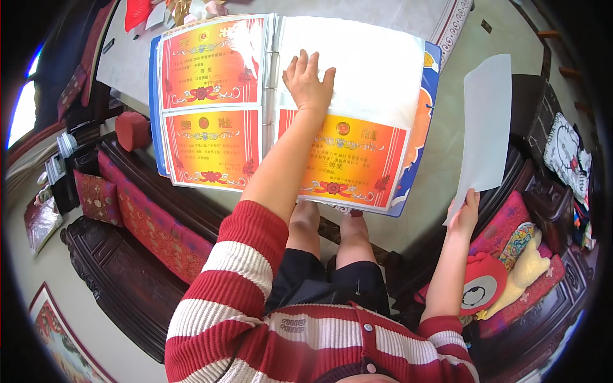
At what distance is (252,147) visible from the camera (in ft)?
1.36

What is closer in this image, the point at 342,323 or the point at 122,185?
the point at 342,323

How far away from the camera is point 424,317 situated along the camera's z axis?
11.91 inches

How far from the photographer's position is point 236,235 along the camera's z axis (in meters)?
0.24

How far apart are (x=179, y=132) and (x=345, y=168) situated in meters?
0.43

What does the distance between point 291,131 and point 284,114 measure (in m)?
0.11

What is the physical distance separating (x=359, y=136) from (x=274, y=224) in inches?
10.24

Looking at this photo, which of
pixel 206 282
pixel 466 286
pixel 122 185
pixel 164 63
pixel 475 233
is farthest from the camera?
pixel 122 185

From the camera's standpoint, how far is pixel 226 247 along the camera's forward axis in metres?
0.23

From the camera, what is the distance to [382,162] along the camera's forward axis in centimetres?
41.2

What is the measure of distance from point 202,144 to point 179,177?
0.15 m

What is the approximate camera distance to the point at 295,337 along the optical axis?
0.18 metres

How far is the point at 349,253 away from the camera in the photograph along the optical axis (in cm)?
60.0

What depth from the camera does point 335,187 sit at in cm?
46.4

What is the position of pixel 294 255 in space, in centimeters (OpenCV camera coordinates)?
(-3.6, 17.6, 55.9)

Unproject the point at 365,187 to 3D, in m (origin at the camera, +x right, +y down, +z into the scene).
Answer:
(0.139, -0.018, 0.449)

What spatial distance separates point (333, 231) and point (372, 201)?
77.2 centimetres

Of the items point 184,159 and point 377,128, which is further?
point 184,159

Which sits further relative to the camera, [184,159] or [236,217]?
[184,159]

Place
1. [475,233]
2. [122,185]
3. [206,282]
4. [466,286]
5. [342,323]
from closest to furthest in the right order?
[206,282]
[342,323]
[466,286]
[475,233]
[122,185]

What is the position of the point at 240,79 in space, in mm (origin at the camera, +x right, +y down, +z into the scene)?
(-137, -240, 339)

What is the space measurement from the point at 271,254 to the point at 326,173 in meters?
0.26

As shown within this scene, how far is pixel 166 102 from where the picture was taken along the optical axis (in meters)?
0.37
